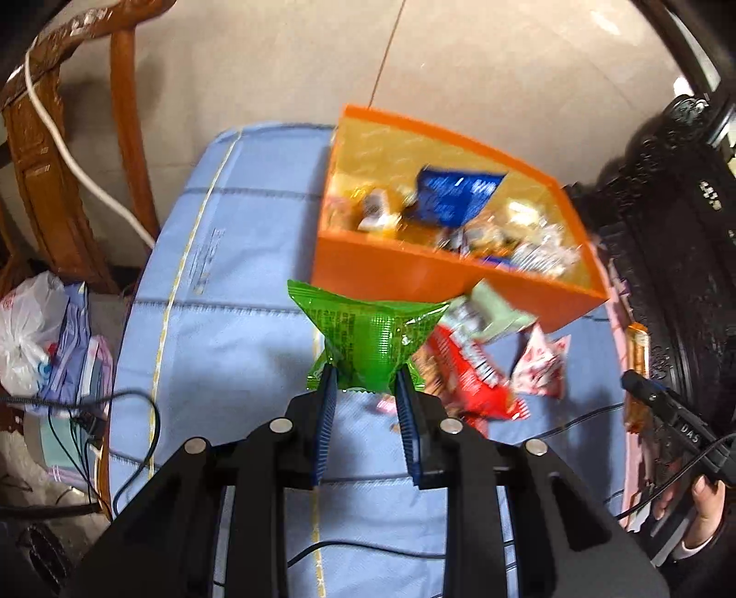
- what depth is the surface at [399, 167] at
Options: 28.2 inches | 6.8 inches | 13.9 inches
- 13.9 inches
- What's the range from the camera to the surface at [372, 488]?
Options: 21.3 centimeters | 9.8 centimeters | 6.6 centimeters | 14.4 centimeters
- 21.3 centimeters
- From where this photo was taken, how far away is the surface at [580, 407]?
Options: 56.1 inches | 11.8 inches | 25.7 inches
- 11.8 inches
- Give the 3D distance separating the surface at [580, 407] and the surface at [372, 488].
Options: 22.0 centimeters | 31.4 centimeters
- 31.4 centimeters
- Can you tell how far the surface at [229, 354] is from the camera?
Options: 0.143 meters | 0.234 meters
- 0.234 meters
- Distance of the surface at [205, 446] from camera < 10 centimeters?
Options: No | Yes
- Yes
